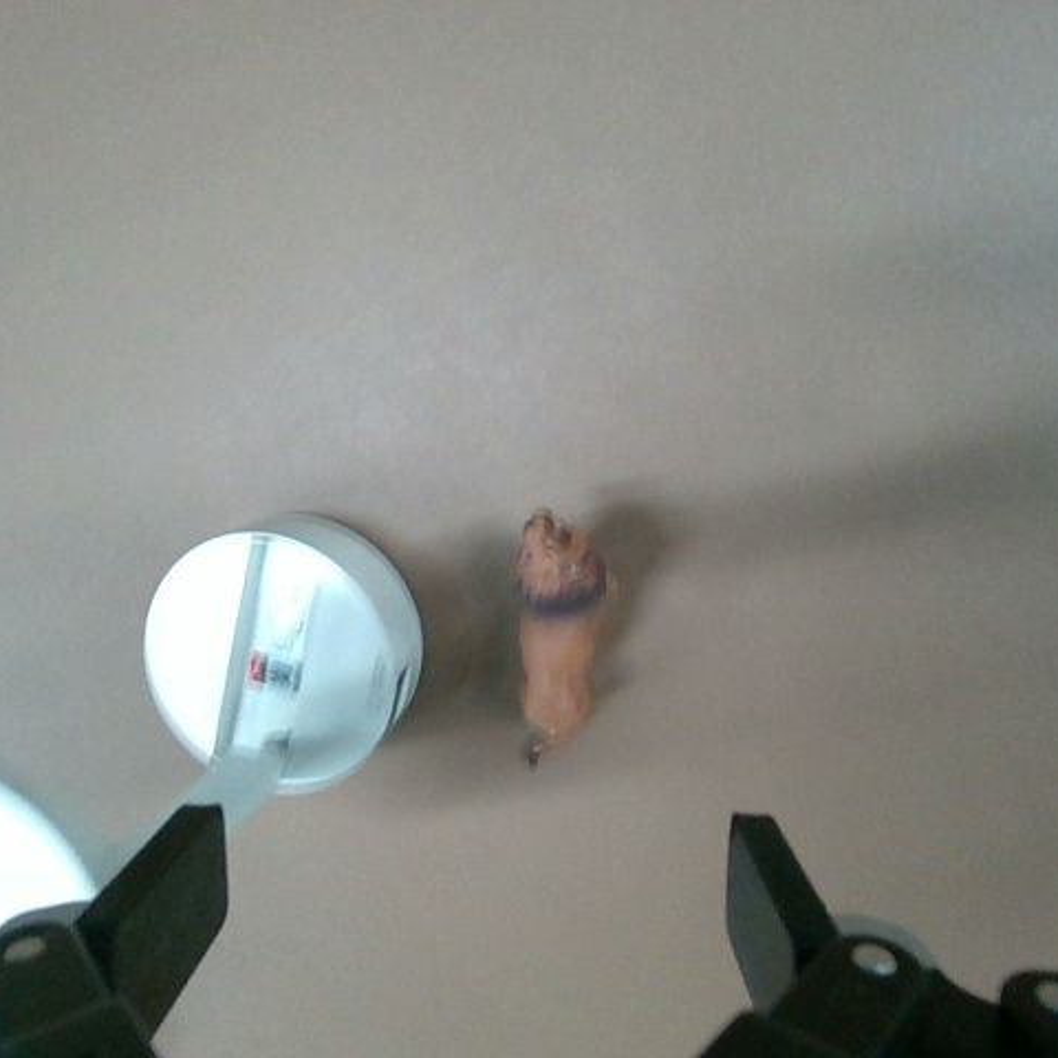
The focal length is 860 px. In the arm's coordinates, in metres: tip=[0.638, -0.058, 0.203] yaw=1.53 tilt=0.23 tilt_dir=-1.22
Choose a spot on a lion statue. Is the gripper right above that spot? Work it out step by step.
Lion statue: pixel (558, 629)
Spot straight below the gripper: (591, 636)
Offset right in the picture ≈ -0.011 m
Offset up in the picture ≈ 0.005 m
Picture right, in the arm's axes = (cos(yaw), sin(yaw)) = (cos(1.53), sin(1.53)) = (0.041, 0.999)
Picture up, in the arm's axes = (-sin(yaw), cos(yaw)) = (-0.999, 0.041)
Move = offset right × picture right + offset up × picture up = -0.011 × (0.041, 0.999) + 0.005 × (-0.999, 0.041) = (-0.005, -0.011) m
Target = tip + move = (0.638, -0.058) + (-0.005, -0.011) = (0.633, -0.069) m
Length of the move = √((-0.005)² + (-0.011)²) = 0.012 m
Lined up (within 0.02 m)? 0.012 < 0.02, so yes
